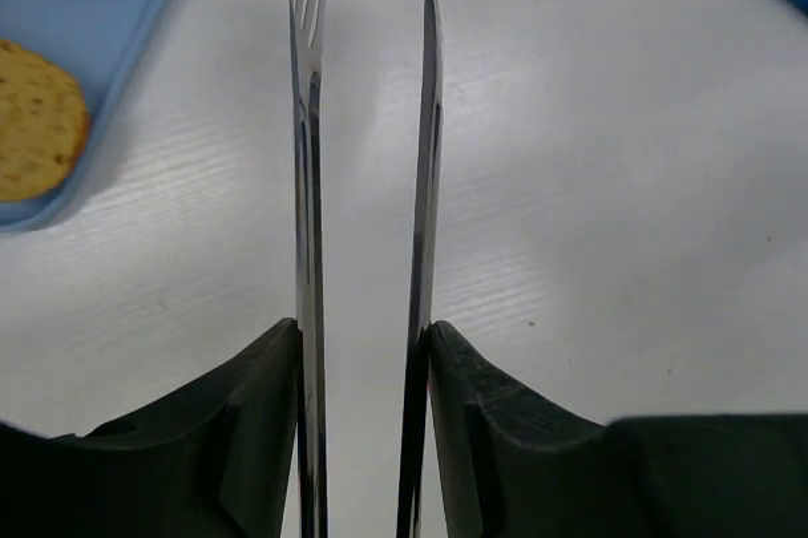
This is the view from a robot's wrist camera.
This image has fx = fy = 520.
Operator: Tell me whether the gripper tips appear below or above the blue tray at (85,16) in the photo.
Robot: Below
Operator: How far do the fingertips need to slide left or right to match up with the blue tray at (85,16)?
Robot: Left by 12.5 centimetres
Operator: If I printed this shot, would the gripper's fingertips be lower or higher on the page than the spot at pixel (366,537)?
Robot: Higher
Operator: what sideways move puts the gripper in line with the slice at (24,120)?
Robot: Left by 13.6 centimetres
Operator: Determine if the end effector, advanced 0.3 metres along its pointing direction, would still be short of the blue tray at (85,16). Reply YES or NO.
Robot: NO
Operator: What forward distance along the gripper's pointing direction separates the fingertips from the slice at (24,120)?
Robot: About 9.2 centimetres
